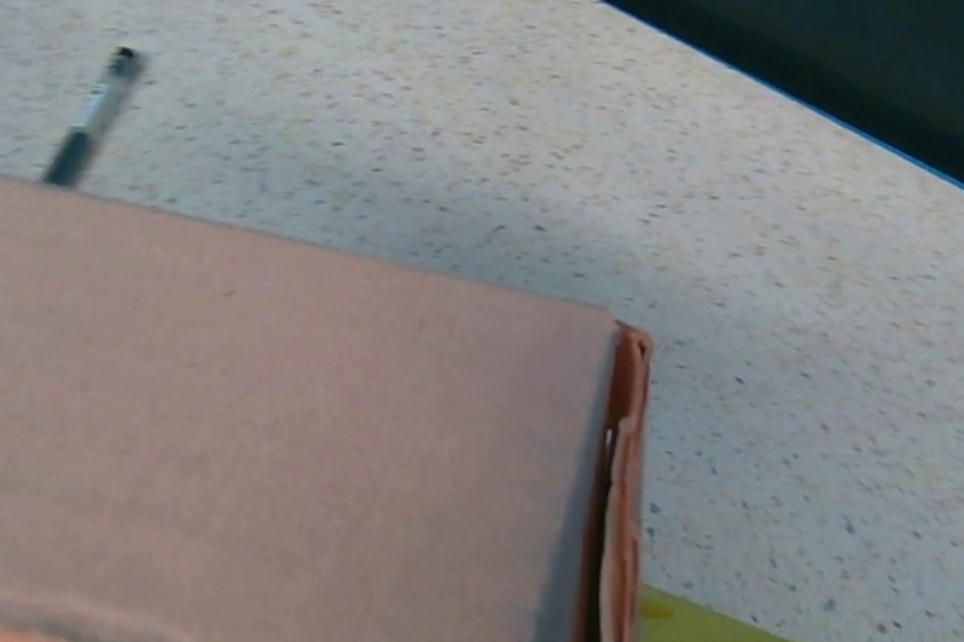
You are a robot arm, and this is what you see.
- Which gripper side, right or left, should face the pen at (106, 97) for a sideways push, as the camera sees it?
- left
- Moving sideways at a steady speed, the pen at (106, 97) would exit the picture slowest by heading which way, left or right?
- right
